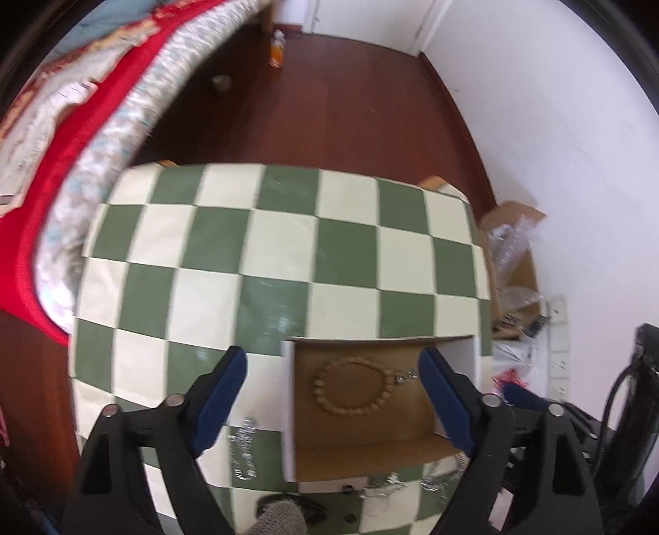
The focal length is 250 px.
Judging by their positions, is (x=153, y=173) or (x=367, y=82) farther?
(x=367, y=82)

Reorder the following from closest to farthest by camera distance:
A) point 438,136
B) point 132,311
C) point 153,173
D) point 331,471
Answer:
point 331,471, point 132,311, point 153,173, point 438,136

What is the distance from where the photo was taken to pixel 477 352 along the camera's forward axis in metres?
0.211

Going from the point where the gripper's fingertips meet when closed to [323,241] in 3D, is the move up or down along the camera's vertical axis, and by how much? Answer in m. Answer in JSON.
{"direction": "up", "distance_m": 0.077}

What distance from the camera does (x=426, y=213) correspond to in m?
0.331

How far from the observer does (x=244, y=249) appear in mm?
268

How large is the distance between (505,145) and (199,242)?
119.7 cm

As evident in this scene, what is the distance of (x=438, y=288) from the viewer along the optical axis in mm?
302

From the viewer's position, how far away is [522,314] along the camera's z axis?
663 mm

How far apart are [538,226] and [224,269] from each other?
0.977 m

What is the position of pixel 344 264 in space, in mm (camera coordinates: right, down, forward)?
(15, -16, 285)

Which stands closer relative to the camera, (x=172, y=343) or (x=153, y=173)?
(x=172, y=343)

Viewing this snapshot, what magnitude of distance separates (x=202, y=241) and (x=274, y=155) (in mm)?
716

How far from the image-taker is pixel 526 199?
731 millimetres

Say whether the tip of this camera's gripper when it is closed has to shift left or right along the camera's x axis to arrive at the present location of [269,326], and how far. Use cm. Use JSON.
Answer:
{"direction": "left", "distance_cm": 6.4}

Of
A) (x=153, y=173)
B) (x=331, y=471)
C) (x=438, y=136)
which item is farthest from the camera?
(x=438, y=136)

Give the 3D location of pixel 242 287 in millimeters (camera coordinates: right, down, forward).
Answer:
(-94, 8, 256)

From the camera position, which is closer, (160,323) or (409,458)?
(409,458)

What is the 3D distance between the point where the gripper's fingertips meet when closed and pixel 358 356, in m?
0.137

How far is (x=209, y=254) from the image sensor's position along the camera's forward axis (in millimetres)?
258

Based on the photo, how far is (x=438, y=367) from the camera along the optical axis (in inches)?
3.76

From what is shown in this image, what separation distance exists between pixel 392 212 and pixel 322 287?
0.140 metres

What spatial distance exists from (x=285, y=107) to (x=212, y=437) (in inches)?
47.18

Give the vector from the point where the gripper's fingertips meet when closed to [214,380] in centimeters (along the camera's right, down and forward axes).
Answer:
(-4.5, 0.4, -4.7)

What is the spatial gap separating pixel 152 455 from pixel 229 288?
0.228 metres

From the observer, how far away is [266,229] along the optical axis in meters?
0.279

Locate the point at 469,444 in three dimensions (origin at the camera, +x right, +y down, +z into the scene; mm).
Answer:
(46, 55, 61)
